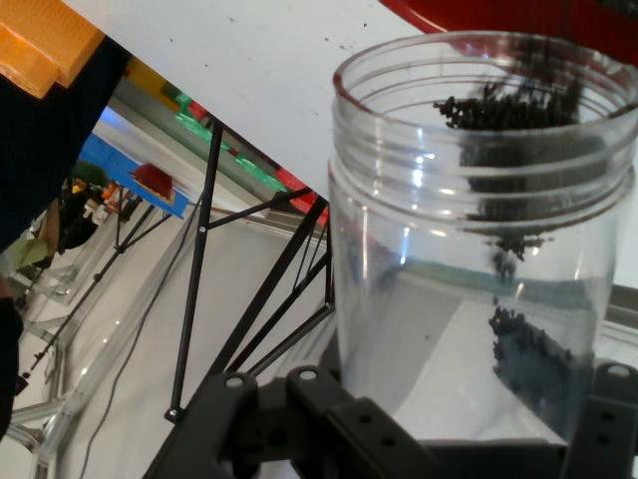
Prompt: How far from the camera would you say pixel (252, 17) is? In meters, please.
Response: Roughly 0.430 m.

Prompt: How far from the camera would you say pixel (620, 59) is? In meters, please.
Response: Roughly 0.162 m.

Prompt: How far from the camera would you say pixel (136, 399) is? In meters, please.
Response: Roughly 2.389 m.

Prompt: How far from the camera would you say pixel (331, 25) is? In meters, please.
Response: Roughly 0.374 m.

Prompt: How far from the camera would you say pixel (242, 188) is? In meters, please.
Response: Roughly 1.353 m.

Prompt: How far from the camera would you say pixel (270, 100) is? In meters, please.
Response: Roughly 0.581 m.

